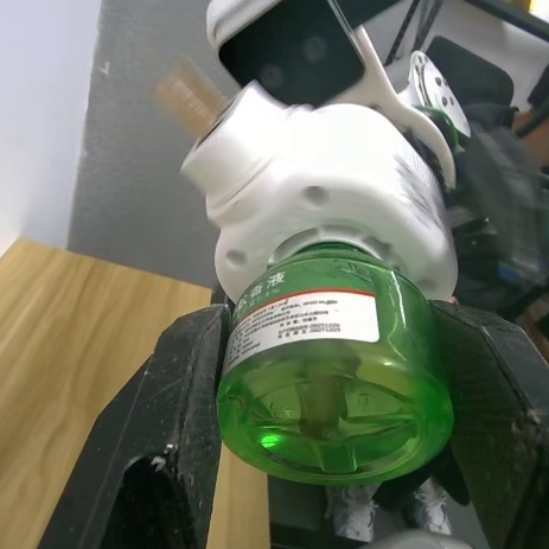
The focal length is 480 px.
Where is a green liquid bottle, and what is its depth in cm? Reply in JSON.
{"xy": [334, 396], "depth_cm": 8.0}
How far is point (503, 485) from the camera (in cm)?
6.7
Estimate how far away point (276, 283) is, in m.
0.089
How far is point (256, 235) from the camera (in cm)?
11.2
